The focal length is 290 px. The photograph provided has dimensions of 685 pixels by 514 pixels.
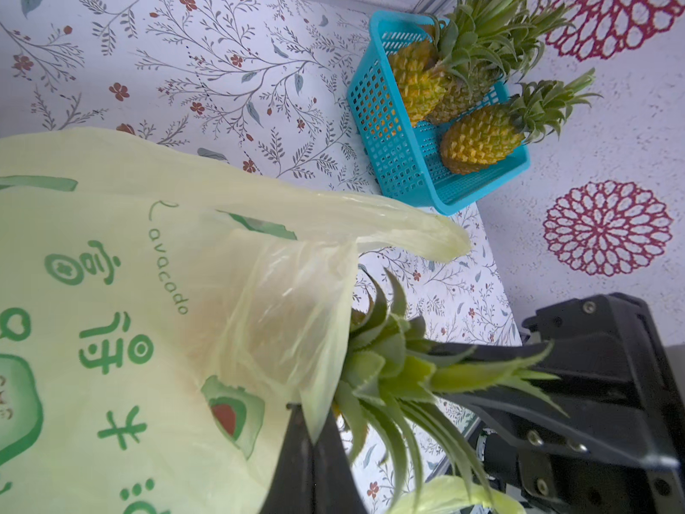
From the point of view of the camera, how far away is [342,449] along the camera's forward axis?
0.07 meters

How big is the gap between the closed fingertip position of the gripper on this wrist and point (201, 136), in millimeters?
306

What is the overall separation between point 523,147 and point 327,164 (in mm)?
407

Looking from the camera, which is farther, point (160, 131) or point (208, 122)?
point (208, 122)

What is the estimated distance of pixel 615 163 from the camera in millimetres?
538

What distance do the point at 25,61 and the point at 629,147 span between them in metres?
0.80

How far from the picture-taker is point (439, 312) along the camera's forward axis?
497mm

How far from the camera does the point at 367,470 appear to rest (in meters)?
0.37

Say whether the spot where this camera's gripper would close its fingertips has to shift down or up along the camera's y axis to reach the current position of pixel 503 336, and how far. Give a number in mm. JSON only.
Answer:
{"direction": "down", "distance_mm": 99}

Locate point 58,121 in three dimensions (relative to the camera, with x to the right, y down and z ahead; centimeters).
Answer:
(-24.8, -11.1, 22.9)

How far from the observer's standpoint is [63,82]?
235 millimetres

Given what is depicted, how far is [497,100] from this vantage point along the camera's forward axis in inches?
22.55

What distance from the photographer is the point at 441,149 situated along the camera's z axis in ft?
1.88

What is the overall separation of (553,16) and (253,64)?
0.41m

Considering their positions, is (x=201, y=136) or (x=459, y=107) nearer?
(x=201, y=136)

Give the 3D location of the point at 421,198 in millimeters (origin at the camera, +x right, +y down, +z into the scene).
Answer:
(104, -73, 394)

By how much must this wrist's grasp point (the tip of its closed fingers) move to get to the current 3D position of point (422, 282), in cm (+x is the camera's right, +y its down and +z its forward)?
(13.6, -1.1, 38.8)

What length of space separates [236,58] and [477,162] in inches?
16.80

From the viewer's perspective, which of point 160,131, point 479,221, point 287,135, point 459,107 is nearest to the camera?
point 160,131

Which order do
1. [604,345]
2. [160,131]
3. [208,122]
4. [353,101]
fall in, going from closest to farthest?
[604,345] < [160,131] < [208,122] < [353,101]

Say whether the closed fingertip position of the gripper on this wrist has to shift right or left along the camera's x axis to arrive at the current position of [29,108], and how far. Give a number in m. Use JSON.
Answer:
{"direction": "left", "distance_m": 0.255}

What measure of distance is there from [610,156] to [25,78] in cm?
79.9

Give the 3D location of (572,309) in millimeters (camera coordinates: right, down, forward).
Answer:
(118, 26, 159)

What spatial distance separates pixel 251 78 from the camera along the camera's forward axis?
34.9cm

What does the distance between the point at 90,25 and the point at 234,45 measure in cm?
14.3

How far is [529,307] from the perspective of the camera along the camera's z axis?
2.380 feet
